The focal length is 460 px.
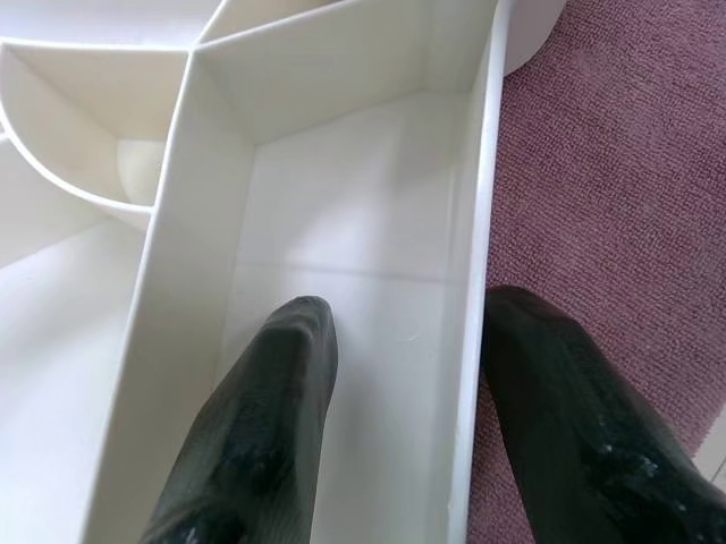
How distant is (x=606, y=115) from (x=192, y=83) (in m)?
0.096

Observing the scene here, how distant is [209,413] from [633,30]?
130 millimetres

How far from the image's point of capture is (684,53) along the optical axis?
113 mm

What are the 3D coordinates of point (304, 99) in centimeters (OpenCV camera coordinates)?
(-1.6, -4.3, 11.5)

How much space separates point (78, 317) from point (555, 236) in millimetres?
121

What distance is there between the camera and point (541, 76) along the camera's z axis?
0.115m

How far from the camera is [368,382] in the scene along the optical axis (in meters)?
0.106

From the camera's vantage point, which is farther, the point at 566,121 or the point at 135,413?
the point at 566,121

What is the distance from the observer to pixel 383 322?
10.7 centimetres

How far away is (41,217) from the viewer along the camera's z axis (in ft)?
0.367

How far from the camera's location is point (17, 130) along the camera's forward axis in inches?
3.45

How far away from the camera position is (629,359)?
0.313ft

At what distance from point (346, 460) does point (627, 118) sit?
10.4 centimetres

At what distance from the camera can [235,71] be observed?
100mm

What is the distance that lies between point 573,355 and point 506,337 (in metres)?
0.020

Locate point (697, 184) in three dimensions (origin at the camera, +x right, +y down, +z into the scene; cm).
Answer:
(7.6, -2.0, 10.6)

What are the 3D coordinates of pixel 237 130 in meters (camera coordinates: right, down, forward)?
(-0.032, -0.035, 0.114)

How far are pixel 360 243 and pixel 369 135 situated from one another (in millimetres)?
28

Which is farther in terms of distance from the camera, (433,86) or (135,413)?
(433,86)

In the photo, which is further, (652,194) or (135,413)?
(652,194)

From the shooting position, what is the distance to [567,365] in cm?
6.7
